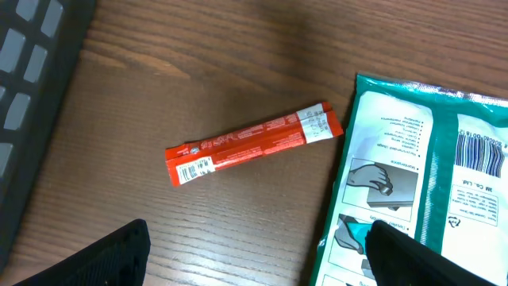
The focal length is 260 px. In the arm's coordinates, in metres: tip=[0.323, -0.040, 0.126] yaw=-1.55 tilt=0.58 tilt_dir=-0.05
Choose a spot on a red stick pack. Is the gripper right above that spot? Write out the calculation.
Red stick pack: pixel (202, 157)
Spot straight below the gripper: (246, 199)
Offset right in the image ≈ -0.040 m
Offset up in the image ≈ 0.037 m
Image right, in the arm's axes = (cos(yaw), sin(yaw)) = (cos(-1.55), sin(-1.55)) = (0.021, -1.000)
Image up, in the arm's axes = (-sin(yaw), cos(yaw)) = (1.000, 0.021)
Move = offset right × image right + offset up × image up = -0.040 × (0.021, -1.000) + 0.037 × (1.000, 0.021) = (0.036, 0.041) m
Target = tip + move = (0.323, -0.040) + (0.036, 0.041) = (0.359, 0.001) m
Length of the move = √(0.036² + 0.041²) = 0.055 m
Lined up (within 0.02 m)? 0.055 ≥ 0.02, so no
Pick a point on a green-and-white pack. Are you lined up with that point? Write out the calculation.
Green-and-white pack: pixel (422, 179)
Spot straight below the gripper: (246, 199)
Offset right in the image ≈ 0.135 m
Offset up in the image ≈ 0.019 m
Image right, in the arm's axes = (cos(yaw), sin(yaw)) = (cos(-1.55), sin(-1.55)) = (0.021, -1.000)
Image up, in the arm's axes = (-sin(yaw), cos(yaw)) = (1.000, 0.021)
Move = offset right × image right + offset up × image up = 0.135 × (0.021, -1.000) + 0.019 × (1.000, 0.021) = (0.022, -0.135) m
Target = tip + move = (0.323, -0.040) + (0.022, -0.135) = (0.345, -0.175) m
Length of the move = √(0.022² + (-0.135)²) = 0.137 m
Lined up (within 0.02 m)? 0.137 ≥ 0.02, so no
